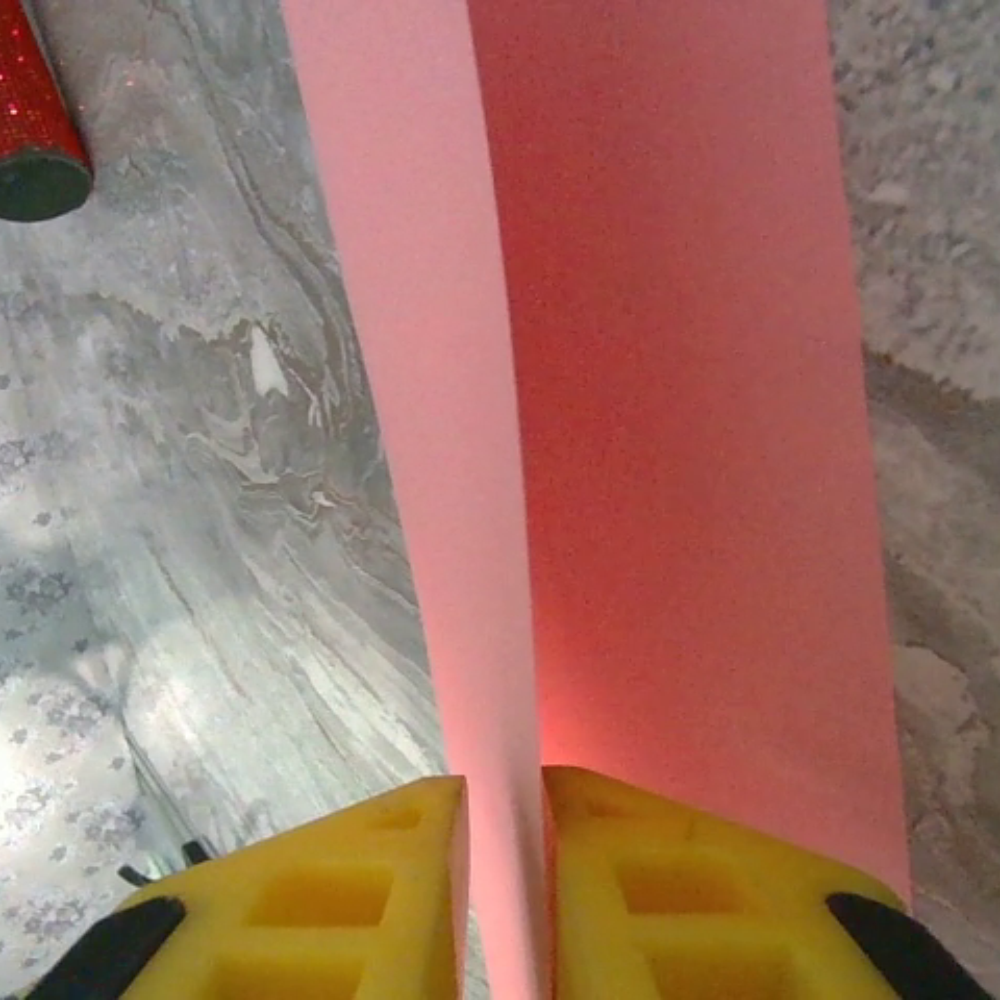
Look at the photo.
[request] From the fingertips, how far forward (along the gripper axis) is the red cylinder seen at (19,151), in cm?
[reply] About 22.0 cm along the axis.
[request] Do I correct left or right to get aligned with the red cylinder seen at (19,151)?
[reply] Left!
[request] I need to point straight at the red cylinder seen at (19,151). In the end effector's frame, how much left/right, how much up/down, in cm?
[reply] Shift 15.7 cm to the left and 6.3 cm up.
